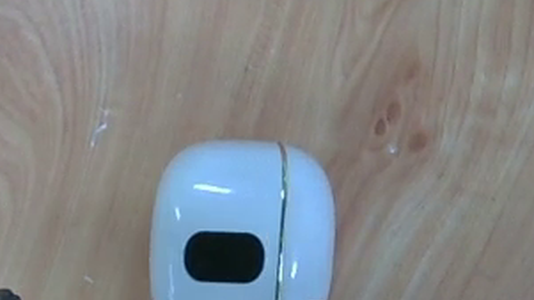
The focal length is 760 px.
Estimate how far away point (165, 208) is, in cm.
17.9
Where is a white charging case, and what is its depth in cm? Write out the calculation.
Pixel: (243, 206)
Edges: (152, 245), (332, 252)
Size in the image = sqrt((332 - 152)^2 + (252 - 245)^2) = 180 px
Real size ≈ 4.4 cm
Distance = focal length * real size / size in the image = 760 * 4.4 / 180 = 18.6 cm
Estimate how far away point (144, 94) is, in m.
0.195
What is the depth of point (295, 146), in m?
0.201
